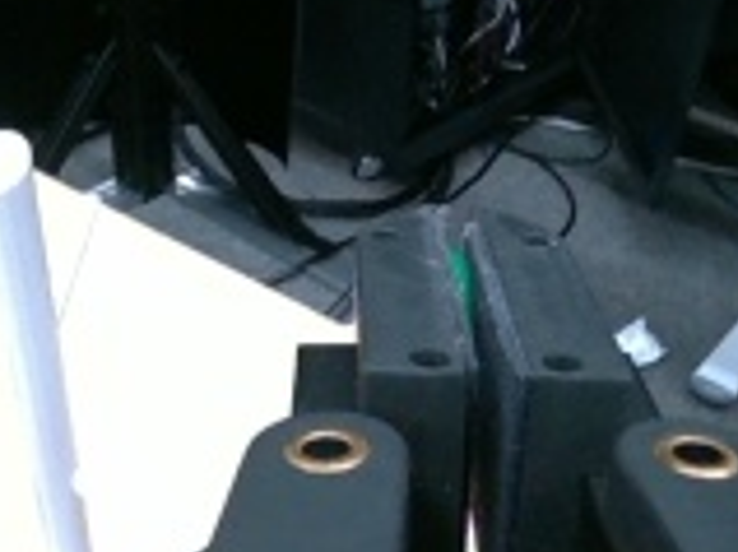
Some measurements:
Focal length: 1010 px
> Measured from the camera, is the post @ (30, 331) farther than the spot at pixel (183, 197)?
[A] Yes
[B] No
[B]
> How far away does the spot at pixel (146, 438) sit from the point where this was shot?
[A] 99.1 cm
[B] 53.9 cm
[B]
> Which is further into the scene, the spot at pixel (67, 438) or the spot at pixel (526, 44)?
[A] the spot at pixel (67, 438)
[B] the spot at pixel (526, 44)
[B]
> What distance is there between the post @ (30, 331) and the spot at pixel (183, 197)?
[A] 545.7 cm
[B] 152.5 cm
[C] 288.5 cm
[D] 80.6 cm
[B]
